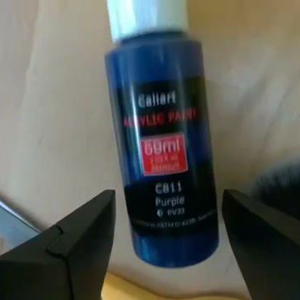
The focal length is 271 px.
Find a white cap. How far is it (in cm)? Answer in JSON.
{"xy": [148, 15], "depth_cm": 8.1}
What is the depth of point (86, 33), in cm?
11.0
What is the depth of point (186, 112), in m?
0.084
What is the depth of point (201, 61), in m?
0.089
